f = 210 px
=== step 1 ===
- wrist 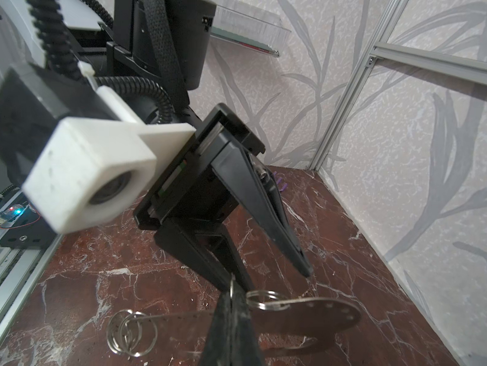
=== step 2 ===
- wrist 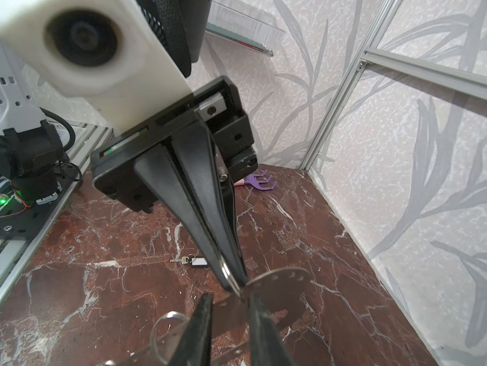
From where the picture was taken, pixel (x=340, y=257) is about 0.526 meters away.
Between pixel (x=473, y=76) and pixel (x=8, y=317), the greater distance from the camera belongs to pixel (x=473, y=76).
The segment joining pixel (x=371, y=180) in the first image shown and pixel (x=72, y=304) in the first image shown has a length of 0.738 meters.
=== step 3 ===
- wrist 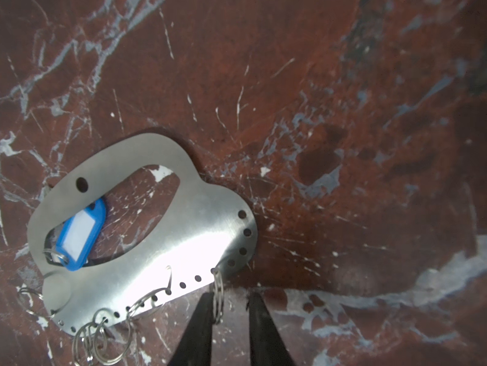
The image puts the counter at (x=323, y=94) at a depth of 0.087 meters.
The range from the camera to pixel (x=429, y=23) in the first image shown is 0.525 meters.
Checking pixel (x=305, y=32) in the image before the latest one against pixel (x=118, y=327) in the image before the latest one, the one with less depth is pixel (x=118, y=327) in the image before the latest one.
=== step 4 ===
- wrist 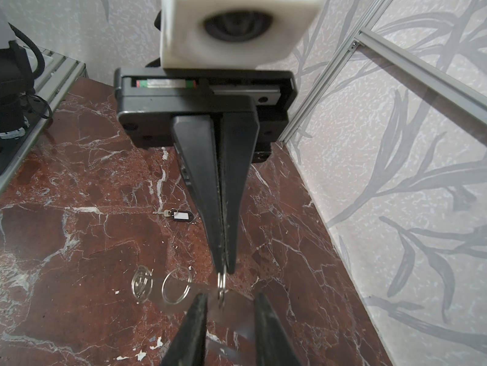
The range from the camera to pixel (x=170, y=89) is 0.105 meters.
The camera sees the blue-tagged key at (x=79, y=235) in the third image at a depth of 0.114 meters.
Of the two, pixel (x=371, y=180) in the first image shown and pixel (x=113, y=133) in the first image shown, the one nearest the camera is pixel (x=113, y=133) in the first image shown.
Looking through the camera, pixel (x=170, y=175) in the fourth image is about 0.464 meters away.
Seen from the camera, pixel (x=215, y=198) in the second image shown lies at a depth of 0.102 meters.
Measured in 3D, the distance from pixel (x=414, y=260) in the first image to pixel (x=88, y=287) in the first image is 0.674 meters.
